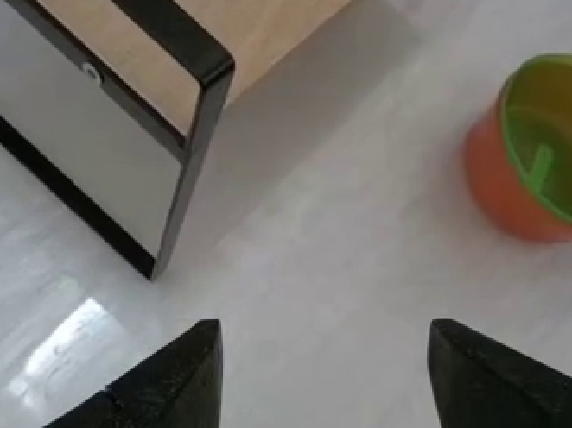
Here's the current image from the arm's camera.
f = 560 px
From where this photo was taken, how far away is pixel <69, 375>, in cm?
Depth: 25.8 cm.
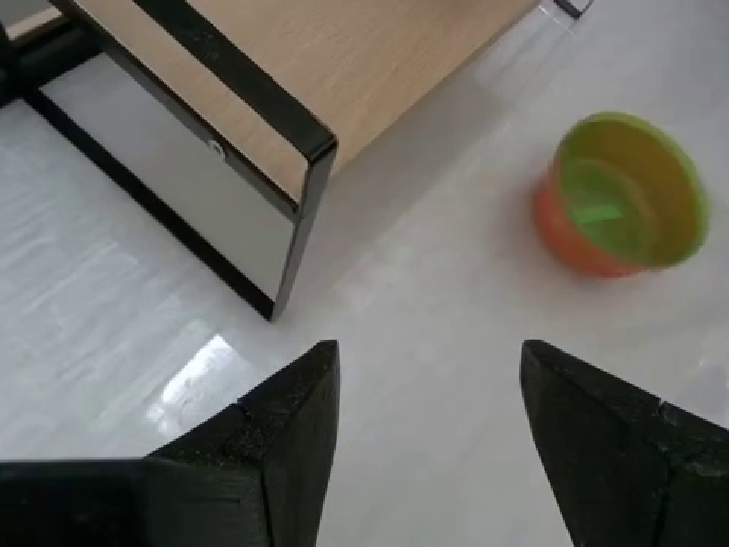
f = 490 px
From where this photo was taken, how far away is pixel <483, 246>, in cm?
Depth: 35.5 cm.
